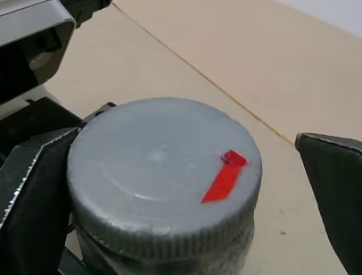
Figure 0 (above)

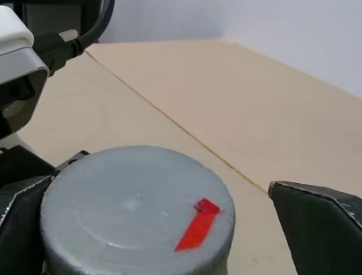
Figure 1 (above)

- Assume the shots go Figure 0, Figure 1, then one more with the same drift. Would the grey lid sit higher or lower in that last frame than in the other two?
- Lower.
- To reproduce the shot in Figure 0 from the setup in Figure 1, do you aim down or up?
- Down.
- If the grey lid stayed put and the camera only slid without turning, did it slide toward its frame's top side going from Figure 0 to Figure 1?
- Yes.
